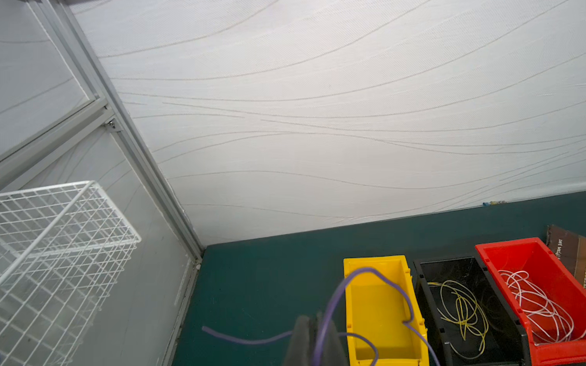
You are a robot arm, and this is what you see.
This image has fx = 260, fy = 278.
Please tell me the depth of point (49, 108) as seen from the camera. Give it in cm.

41.9

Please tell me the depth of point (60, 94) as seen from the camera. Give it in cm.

43.8

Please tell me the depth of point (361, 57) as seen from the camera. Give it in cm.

46.3

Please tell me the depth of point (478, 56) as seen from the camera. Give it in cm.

45.8

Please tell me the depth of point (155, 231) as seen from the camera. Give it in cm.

60.7

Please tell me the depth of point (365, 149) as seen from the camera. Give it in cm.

57.2

